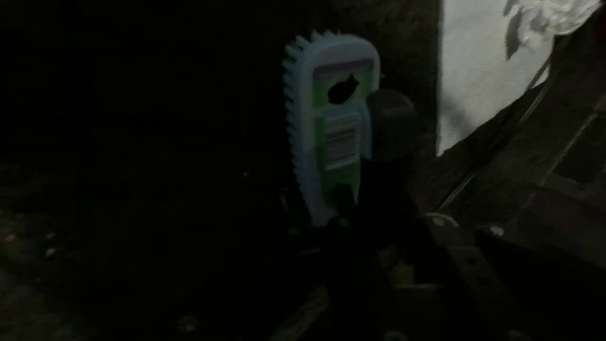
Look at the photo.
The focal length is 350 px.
### Quick one: depth of the surface at (429,45)? Measure in inches. Just the number.
8.6

### How far is the surface at (499,105) from where the picture was taken? Measure in inches. Just the number.
12.2

### Report the depth value at the surface at (553,113). Measure in inches. Just the number.
15.4

### From the camera's point of view, is the surface at (587,32) more than 30 in away?
no

### What's the distance from my viewpoint to the surface at (457,202)? Measure in inches. Just the number.
14.1

### What distance is the surface at (481,278) from the camera at? Measure in inches. Just the number.
3.6

### The surface at (63,230) is less than 3.5 in from camera, true?
no

